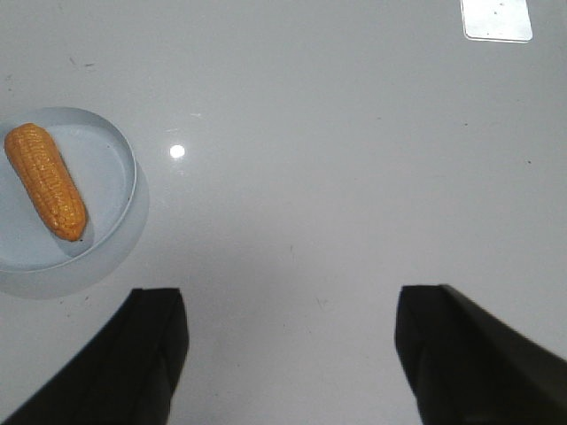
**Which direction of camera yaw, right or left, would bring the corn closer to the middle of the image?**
left

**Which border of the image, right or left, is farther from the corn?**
right

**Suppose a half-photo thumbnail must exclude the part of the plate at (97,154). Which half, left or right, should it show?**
right

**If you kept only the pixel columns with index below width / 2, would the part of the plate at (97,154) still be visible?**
yes

